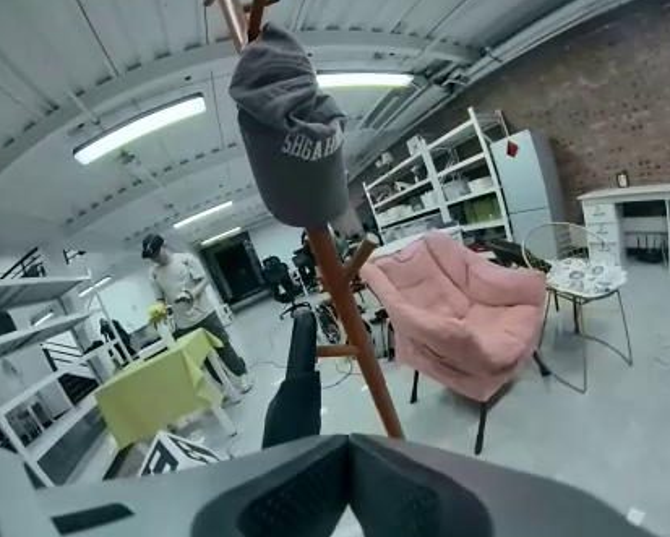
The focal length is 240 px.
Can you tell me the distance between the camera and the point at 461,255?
124.4cm

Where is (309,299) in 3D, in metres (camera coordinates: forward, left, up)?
(4.858, 0.522, -0.607)

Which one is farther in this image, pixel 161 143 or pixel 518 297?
pixel 161 143

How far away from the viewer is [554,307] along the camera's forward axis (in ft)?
4.727

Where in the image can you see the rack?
(354, 326)

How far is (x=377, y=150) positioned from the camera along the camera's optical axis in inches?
188.83

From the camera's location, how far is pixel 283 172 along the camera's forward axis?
283mm

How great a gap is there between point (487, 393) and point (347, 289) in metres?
0.828

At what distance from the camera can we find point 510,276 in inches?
38.13

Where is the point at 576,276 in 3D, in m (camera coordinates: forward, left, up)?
(0.890, -1.170, 0.016)

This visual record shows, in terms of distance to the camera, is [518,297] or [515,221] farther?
[515,221]

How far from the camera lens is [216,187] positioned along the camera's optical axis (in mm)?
4351

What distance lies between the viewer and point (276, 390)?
1903 mm

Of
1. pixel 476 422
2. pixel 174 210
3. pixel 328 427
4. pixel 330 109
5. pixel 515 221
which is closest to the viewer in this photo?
pixel 330 109

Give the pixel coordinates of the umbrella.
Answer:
[292, 386]

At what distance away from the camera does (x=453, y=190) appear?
121.40 inches

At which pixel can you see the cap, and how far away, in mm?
[287,132], 229 mm

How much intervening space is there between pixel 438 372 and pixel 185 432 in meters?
2.193

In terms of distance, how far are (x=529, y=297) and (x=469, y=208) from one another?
8.959 ft

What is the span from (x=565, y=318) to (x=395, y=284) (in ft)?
4.277
